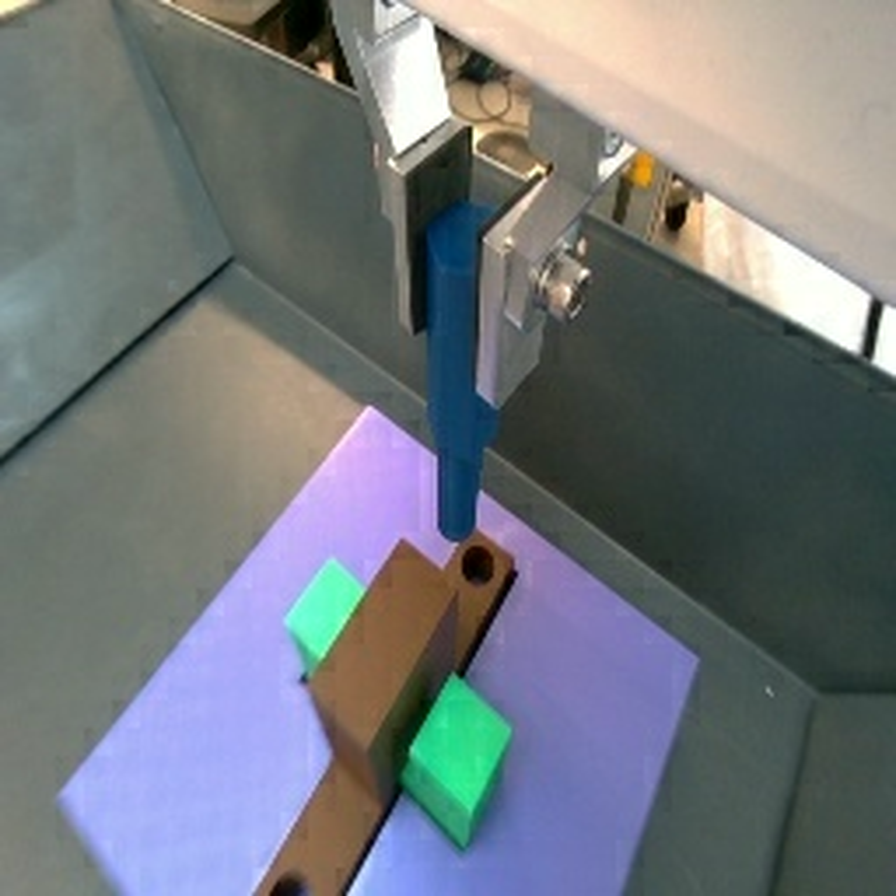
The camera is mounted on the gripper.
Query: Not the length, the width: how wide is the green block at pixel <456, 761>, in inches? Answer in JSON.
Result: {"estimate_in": 1.3}
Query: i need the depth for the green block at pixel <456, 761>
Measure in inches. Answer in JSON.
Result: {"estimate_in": 8.4}
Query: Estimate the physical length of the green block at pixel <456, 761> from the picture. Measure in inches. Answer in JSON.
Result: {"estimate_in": 2.1}
